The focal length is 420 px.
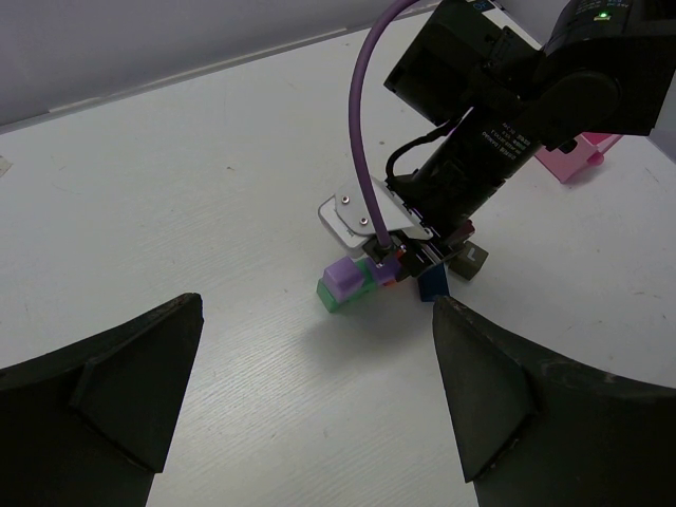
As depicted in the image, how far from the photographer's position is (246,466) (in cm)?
37.0

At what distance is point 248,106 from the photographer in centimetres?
56.9

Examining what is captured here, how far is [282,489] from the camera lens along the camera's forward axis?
0.36 m

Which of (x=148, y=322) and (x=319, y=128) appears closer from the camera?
(x=148, y=322)

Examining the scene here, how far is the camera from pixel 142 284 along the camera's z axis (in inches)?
17.21

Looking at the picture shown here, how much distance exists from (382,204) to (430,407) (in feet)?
0.76

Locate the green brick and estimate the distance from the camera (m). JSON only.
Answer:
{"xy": [338, 301], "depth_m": 0.416}

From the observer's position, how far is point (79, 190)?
48.0 centimetres

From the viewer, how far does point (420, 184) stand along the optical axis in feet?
1.07

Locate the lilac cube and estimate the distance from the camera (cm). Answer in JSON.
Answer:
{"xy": [343, 277], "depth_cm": 40.1}

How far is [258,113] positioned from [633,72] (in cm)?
44.6

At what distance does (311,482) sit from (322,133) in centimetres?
41.7

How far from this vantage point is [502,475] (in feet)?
0.29

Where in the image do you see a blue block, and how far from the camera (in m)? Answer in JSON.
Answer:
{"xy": [433, 283], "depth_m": 0.461}

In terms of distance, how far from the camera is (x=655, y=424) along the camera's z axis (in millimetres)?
48

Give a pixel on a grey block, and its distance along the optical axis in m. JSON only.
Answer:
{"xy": [472, 261], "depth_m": 0.463}

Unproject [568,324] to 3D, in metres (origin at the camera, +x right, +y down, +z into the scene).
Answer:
(0.274, 0.077, 0.472)

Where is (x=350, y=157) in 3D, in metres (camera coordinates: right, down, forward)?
(0.026, -0.132, 0.549)

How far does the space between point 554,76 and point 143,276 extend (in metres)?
0.41

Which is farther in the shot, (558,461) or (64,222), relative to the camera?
(64,222)

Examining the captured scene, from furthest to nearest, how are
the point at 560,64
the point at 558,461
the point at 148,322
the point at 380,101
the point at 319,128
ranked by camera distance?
the point at 380,101, the point at 319,128, the point at 560,64, the point at 148,322, the point at 558,461
